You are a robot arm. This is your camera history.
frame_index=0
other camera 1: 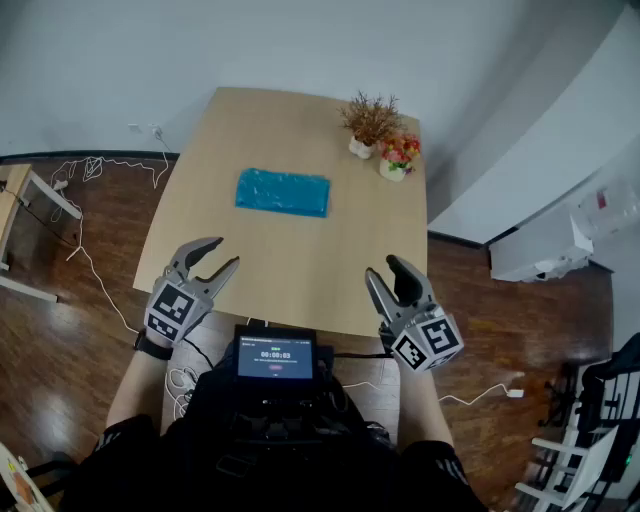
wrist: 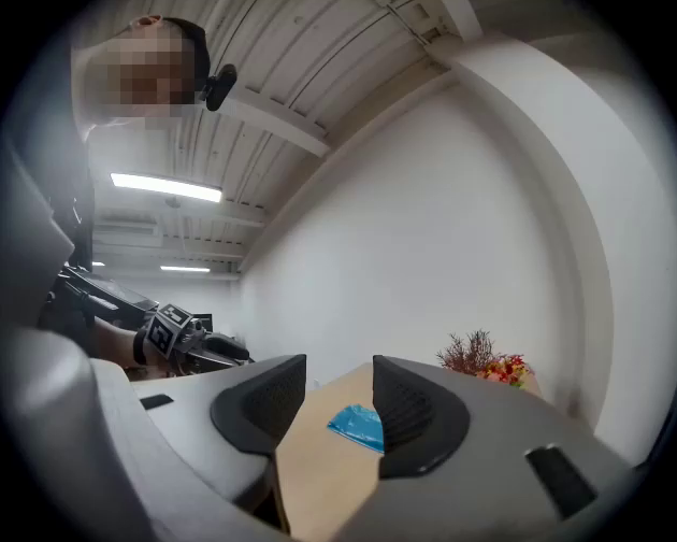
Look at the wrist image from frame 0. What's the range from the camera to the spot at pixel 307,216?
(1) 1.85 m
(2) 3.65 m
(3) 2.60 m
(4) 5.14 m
1
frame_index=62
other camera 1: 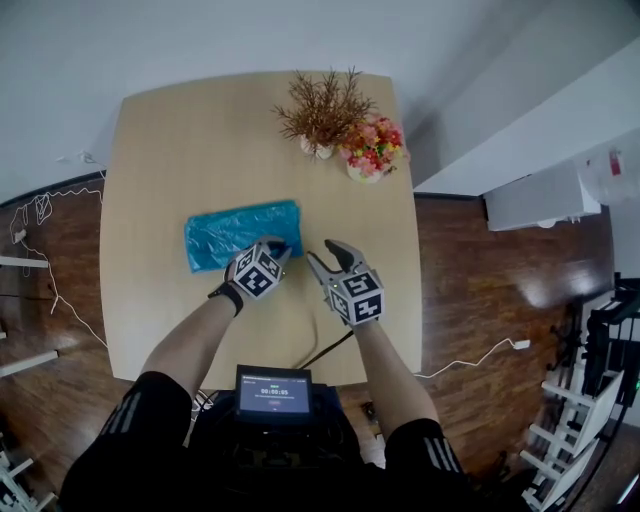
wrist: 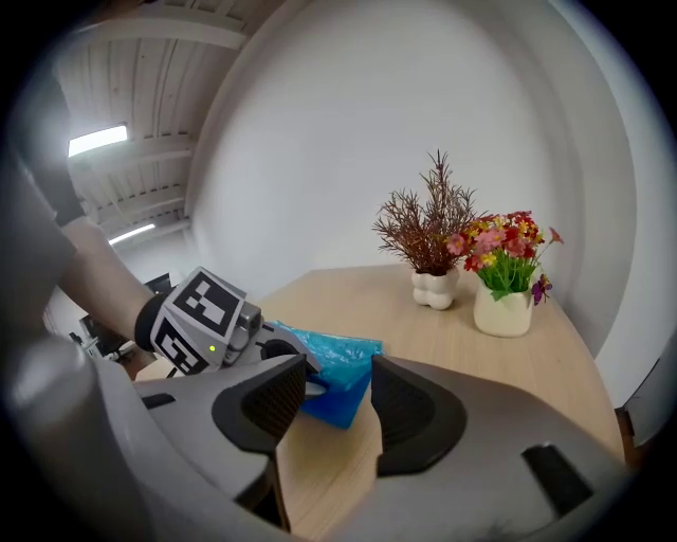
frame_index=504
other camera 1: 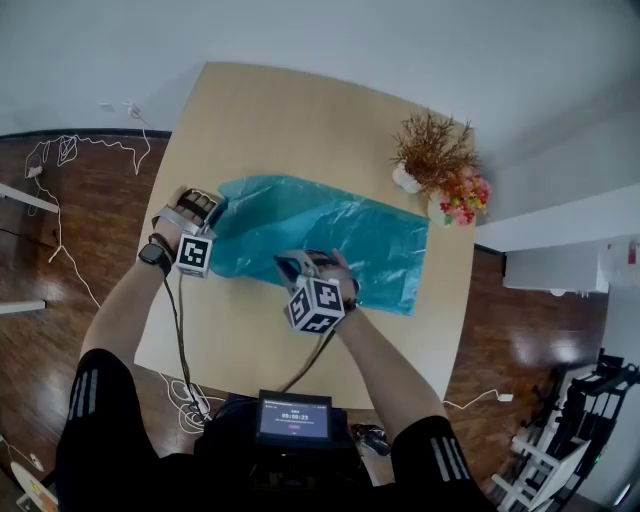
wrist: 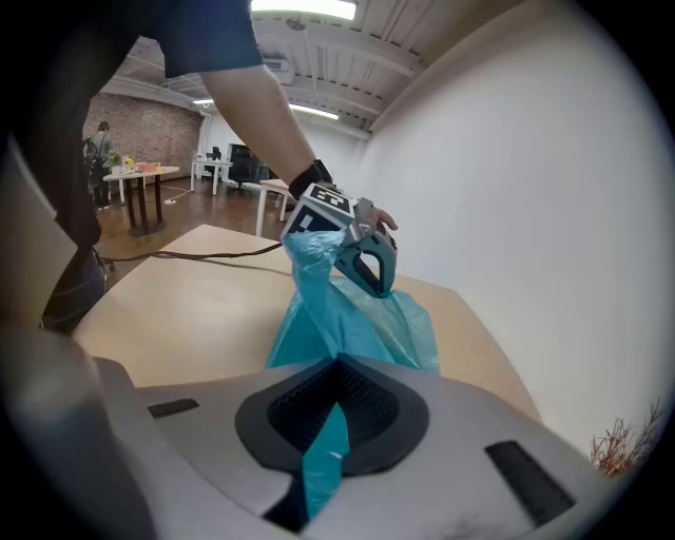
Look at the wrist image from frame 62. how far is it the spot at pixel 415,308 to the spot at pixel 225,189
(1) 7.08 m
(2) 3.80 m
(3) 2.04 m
3
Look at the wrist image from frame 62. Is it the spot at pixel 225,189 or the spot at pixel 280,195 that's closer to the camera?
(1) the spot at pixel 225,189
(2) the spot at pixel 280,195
2
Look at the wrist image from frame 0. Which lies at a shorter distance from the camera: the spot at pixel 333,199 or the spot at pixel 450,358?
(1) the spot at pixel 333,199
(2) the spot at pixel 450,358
2
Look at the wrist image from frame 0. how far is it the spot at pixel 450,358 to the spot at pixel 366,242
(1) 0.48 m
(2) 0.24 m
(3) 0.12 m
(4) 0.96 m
4
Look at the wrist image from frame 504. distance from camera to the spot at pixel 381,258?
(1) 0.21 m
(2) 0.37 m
1
